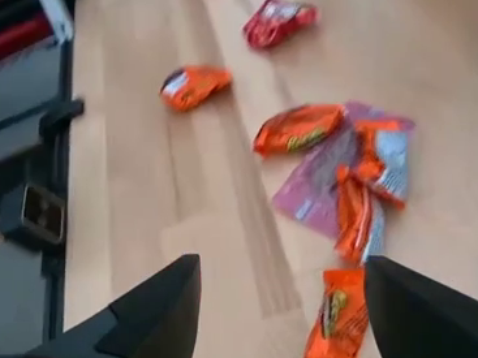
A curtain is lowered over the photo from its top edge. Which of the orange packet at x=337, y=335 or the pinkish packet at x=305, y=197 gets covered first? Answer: the pinkish packet
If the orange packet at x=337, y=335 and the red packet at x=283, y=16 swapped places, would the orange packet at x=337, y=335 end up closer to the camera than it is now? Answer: no
